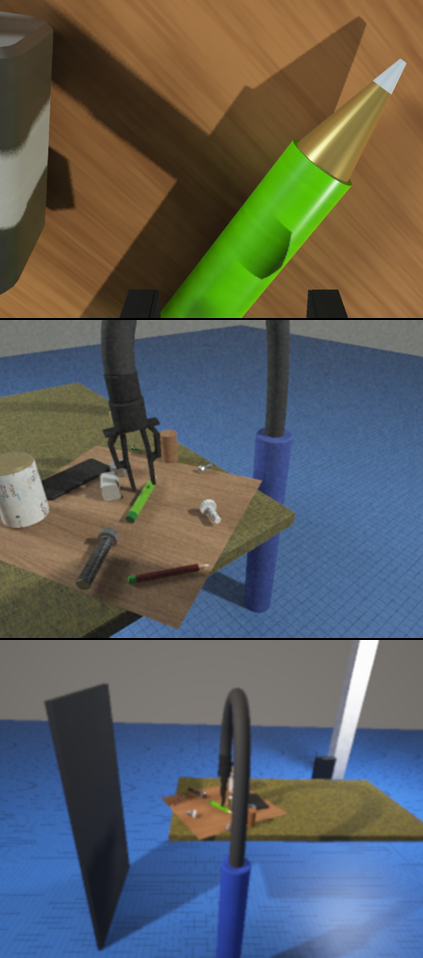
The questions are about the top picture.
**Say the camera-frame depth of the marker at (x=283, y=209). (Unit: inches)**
4.7 in.

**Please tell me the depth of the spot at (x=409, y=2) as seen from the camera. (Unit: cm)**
12.0 cm.

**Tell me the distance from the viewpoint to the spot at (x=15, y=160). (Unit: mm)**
98 mm.

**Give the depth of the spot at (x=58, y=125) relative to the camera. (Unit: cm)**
12.7 cm.

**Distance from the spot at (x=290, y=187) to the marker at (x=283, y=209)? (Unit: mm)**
5 mm.

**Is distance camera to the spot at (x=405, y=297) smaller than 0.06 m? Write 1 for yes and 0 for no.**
0

